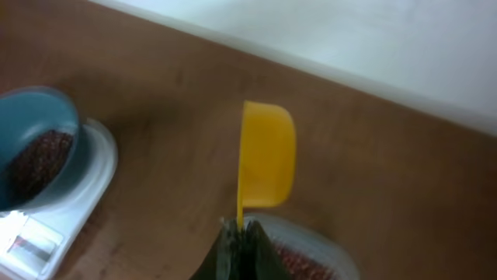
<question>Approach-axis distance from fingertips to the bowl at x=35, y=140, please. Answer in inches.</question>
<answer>10.7 inches</answer>
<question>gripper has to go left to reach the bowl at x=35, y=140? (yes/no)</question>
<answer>yes</answer>
